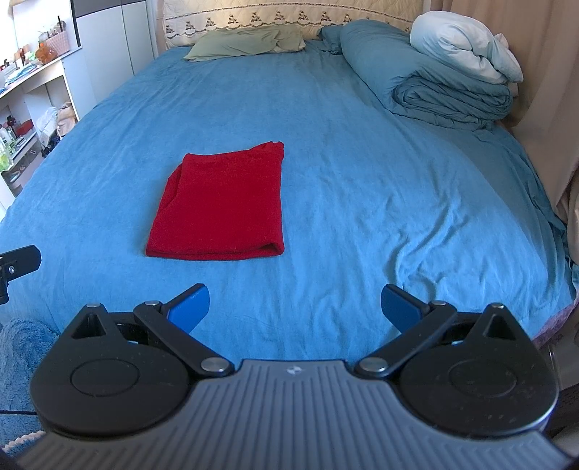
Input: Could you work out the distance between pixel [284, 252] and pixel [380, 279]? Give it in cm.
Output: 14.5cm
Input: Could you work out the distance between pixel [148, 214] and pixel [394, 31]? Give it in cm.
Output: 127.8cm
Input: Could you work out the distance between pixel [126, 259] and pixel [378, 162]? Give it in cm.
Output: 51.8cm
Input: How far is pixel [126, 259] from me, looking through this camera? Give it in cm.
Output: 37.8cm
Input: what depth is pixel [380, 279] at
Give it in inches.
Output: 14.4in
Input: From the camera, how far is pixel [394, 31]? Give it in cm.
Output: 95.5cm
